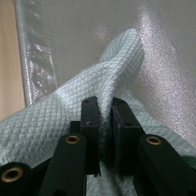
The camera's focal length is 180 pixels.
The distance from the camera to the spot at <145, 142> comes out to 7.0 centimeters.
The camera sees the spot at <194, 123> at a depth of 30.8 centimeters.
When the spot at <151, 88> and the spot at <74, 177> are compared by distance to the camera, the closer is the spot at <74, 177>.
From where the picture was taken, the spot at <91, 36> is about 37.5 centimeters away.
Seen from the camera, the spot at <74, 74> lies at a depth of 33.9 centimeters.
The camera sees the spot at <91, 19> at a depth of 39.1 centimeters.
